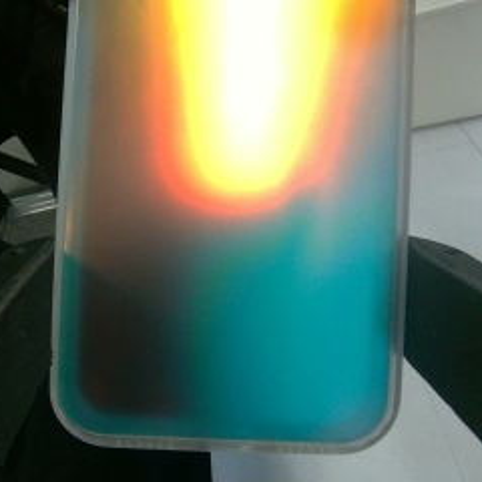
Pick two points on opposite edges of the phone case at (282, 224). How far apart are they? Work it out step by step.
True span ≈ 6.6 cm
Edges: (59, 218), (406, 228)
Span in pixels = √((406 − 59)² + (228 − 218)²) = 347 px
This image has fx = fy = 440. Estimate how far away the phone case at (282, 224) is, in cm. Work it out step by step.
Depth = focal length × true span / span in pixels = 440 × 6.6 / 347 = 8.4 cm
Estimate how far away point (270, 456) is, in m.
0.213
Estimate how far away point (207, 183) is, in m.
0.082
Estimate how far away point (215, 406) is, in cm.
8.2
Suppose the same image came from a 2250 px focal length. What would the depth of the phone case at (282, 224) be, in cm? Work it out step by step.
Depth = focal length × true span / span in pixels = 2250 × 6.6 / 347 = 42.8 cm
